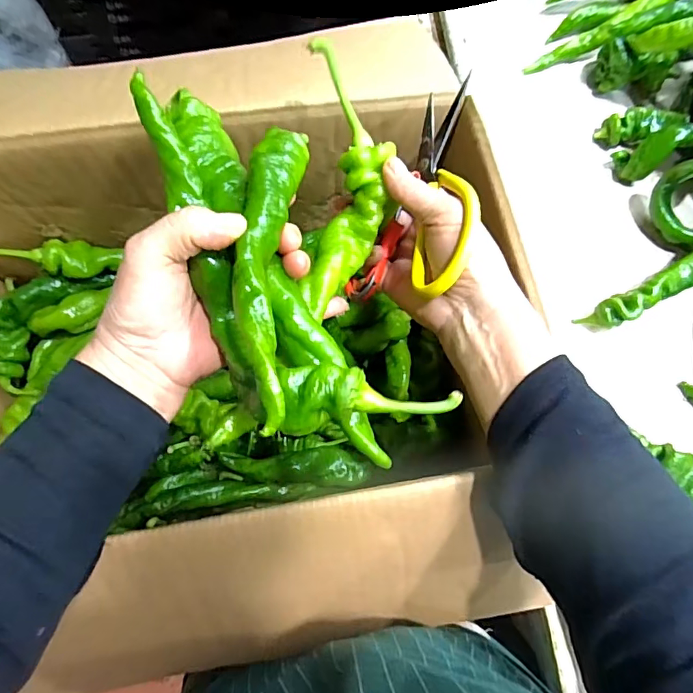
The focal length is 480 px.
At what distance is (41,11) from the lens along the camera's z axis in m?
1.39

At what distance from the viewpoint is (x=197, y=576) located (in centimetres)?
30.5

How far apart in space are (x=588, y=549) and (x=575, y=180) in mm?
433

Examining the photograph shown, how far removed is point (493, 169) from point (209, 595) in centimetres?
36.8

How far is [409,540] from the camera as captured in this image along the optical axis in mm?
310

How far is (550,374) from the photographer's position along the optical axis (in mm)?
272

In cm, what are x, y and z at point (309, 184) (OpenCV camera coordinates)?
(-3.2, -14.2, 42.1)

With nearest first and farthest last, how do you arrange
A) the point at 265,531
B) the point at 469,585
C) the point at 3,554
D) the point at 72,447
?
the point at 3,554 < the point at 72,447 < the point at 265,531 < the point at 469,585

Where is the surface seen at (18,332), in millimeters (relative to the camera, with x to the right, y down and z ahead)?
(-340, -15, 497)

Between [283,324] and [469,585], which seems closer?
[283,324]

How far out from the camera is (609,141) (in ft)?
1.73

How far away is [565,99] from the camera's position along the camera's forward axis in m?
0.56

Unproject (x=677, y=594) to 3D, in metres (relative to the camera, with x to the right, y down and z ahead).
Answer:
(0.151, 0.113, 0.218)

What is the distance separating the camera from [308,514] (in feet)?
0.96

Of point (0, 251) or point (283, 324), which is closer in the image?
point (283, 324)

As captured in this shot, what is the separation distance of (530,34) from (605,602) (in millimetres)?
615

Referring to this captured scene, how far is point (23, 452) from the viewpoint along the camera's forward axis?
0.760 feet

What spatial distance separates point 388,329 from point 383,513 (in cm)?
23.6

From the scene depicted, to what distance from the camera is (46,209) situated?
0.45 meters

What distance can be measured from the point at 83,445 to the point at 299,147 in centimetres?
20.4

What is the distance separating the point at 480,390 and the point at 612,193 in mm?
374

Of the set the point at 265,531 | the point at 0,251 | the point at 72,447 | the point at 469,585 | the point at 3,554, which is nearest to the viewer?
the point at 3,554
